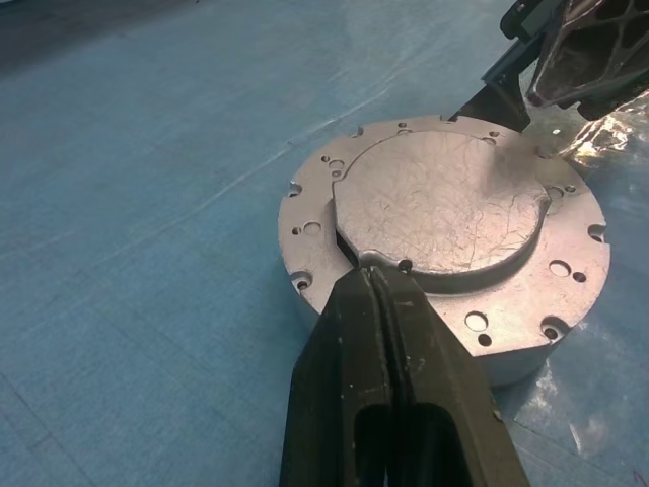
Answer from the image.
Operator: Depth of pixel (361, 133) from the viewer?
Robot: 0.149m
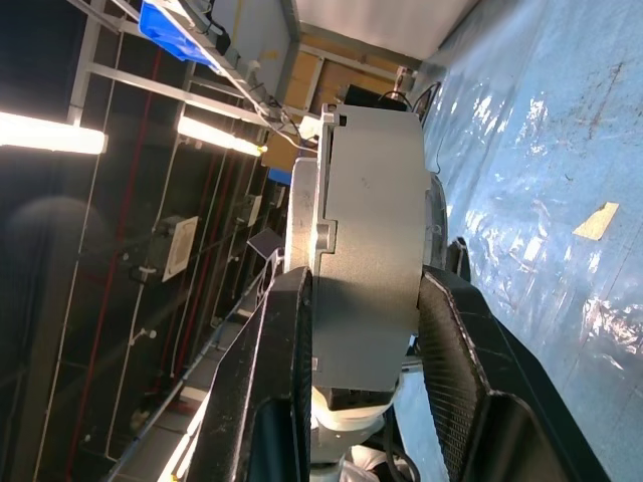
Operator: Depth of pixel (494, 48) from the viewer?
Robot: 0.551m
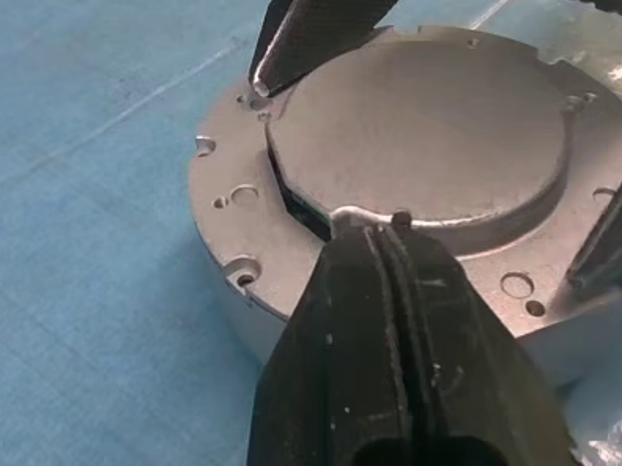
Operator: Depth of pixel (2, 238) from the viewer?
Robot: 0.165m
